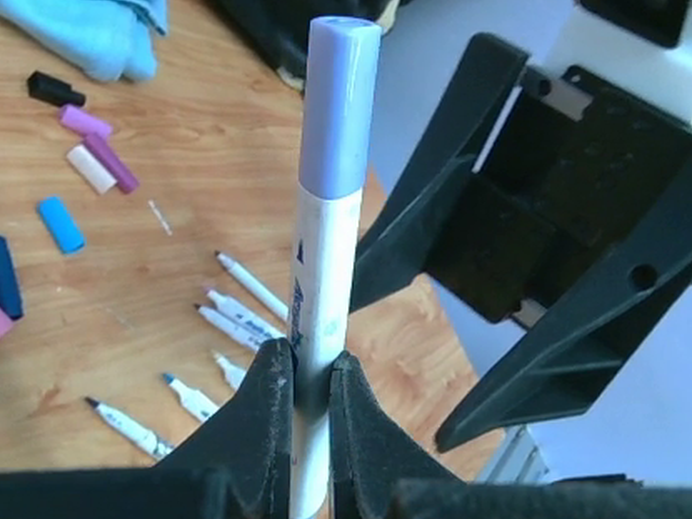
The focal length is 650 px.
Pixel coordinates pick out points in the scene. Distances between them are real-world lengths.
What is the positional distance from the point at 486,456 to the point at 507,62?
0.51 meters

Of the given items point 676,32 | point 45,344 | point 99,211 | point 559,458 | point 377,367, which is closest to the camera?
point 676,32

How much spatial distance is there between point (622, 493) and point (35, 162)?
0.38 m

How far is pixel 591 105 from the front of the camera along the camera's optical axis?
230 mm

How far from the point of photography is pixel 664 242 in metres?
0.20

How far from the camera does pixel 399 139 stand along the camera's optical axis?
798 millimetres

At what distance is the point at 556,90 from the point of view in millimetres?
241

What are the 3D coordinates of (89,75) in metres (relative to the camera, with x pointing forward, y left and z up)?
(0.427, 0.170, 0.121)

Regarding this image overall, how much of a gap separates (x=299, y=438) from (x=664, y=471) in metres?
0.76

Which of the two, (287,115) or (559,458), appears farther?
(559,458)

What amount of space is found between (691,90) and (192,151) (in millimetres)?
354

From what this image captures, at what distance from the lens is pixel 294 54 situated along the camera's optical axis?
25.22 inches

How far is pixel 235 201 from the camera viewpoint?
19.85 inches

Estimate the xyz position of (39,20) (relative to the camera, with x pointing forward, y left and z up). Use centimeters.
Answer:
(38.3, 18.3, 14.2)

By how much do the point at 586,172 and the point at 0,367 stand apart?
0.26 m

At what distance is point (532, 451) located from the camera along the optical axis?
0.77 meters

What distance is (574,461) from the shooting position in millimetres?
774

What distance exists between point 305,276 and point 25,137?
0.30 m

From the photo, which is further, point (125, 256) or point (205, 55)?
point (205, 55)

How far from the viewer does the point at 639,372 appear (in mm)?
727

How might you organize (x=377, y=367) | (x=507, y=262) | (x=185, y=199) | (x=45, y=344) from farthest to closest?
(x=377, y=367), (x=185, y=199), (x=45, y=344), (x=507, y=262)

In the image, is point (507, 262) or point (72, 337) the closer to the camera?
point (507, 262)

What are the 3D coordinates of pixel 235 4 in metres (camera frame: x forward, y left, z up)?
(0.591, 0.100, 0.230)
